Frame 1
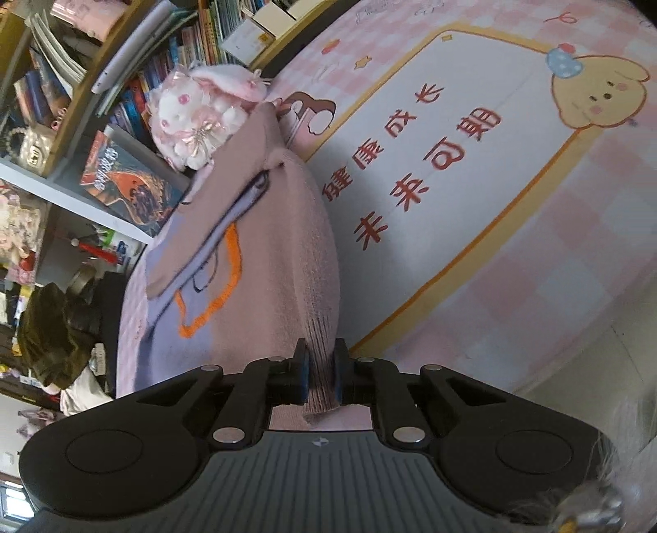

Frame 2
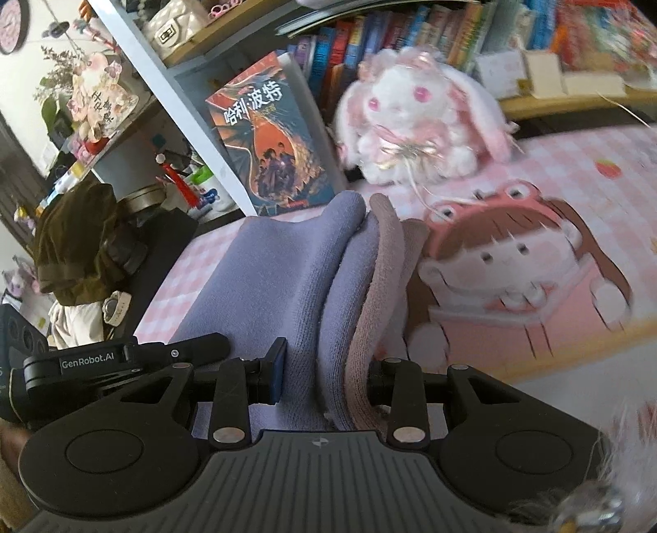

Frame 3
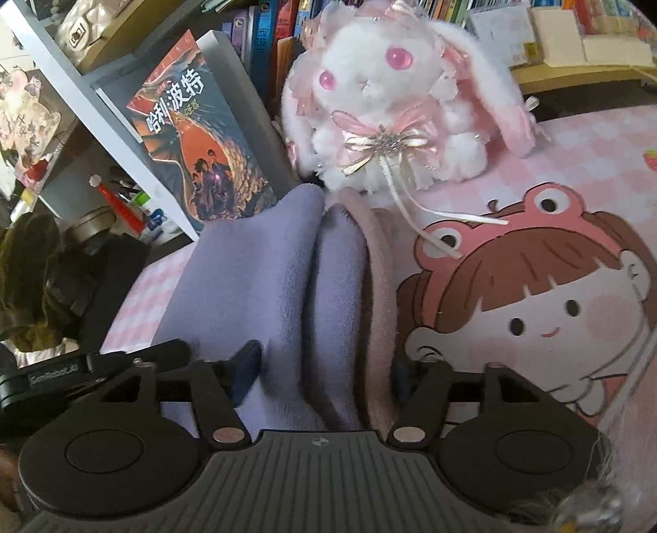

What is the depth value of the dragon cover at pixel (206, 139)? 283 millimetres
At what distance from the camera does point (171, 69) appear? 241 millimetres
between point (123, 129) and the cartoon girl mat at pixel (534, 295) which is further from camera point (123, 129)
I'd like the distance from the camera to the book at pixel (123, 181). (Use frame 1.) 514 millimetres
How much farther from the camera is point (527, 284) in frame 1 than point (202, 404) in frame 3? 54 millimetres
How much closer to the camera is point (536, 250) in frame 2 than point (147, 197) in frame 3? 244 millimetres
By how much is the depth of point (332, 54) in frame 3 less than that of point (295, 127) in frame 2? 187 millimetres
